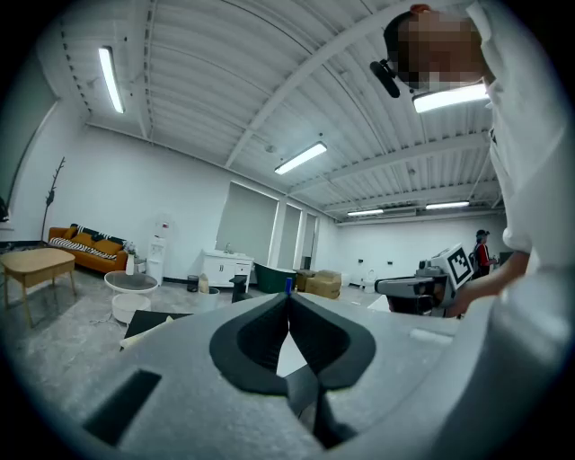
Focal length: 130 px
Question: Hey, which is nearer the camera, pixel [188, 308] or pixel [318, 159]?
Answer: It looks like pixel [188, 308] is nearer.

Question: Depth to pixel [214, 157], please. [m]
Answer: That's 2.68 m.

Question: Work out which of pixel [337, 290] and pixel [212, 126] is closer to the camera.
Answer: It's pixel [212, 126].

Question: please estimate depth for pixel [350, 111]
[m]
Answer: 1.39 m from the camera.

